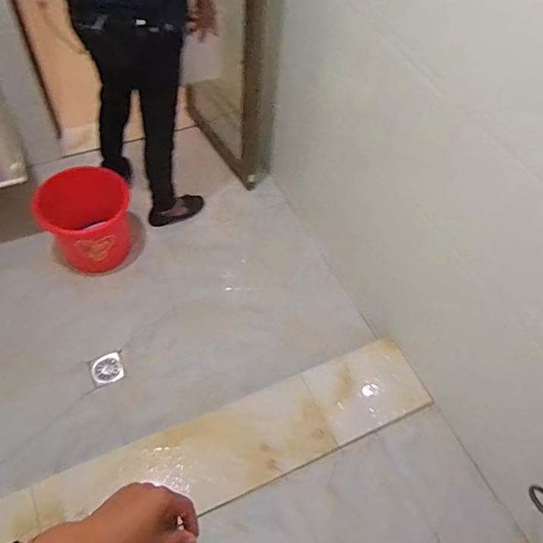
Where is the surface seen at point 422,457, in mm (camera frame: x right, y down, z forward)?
(431, 534, 1383)

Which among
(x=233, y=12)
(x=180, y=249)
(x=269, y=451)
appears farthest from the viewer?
(x=180, y=249)

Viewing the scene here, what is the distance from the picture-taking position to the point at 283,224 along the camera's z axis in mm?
1926

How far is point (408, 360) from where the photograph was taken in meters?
1.558

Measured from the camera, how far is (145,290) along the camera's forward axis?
1.782 m

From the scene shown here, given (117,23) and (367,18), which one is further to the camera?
(367,18)

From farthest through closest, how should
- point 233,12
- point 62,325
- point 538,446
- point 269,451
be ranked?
1. point 62,325
2. point 233,12
3. point 269,451
4. point 538,446

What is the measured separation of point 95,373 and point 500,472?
4.046 ft

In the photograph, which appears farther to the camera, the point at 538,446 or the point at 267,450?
the point at 267,450

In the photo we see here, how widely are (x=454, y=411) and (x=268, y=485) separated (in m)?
0.587

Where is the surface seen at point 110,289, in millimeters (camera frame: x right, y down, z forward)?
(-588, 65, 1761)

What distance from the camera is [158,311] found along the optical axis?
1.745 m

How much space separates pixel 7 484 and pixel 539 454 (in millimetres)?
1435

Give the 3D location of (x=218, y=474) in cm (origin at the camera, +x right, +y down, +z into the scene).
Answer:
(-14.8, 56.2, 133.8)

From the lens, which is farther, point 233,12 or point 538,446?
point 233,12

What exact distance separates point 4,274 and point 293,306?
1.066 metres

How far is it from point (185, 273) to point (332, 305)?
0.572 meters

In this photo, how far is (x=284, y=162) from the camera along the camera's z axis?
196.8 centimetres

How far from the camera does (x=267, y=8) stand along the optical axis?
1548 millimetres

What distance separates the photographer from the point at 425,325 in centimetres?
159.1

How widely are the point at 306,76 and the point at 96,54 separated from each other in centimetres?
75.2

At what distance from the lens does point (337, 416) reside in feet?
4.832

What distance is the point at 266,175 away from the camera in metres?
2.010
